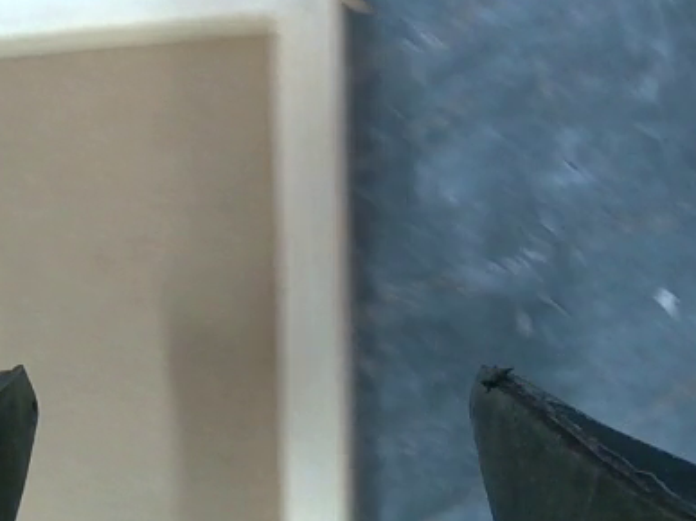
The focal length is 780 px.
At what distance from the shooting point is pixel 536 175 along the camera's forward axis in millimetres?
198

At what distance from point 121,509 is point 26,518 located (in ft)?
0.092

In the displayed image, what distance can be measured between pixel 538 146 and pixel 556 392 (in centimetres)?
6.0

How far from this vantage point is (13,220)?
8.21 inches

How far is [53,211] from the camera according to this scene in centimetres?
20.8

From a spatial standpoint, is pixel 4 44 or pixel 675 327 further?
pixel 4 44

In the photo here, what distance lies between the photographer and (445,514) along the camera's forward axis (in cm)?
19.3

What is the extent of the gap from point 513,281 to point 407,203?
3.2cm

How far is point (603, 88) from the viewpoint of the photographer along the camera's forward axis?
7.82 inches

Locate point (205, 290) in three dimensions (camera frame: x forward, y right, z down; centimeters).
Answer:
(20.3, -3.8, 0.8)

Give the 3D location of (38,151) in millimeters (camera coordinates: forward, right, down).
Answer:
(210, -86, -30)

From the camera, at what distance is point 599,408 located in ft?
0.631

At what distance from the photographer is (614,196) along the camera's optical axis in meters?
0.196

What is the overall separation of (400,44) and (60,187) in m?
0.099

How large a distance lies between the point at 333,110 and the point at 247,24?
1.31 inches

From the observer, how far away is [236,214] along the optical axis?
0.204m

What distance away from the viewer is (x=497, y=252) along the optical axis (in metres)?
0.197

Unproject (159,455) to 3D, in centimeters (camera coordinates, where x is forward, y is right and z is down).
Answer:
(20.0, -5.0, 5.2)

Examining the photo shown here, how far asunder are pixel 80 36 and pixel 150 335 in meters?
0.085
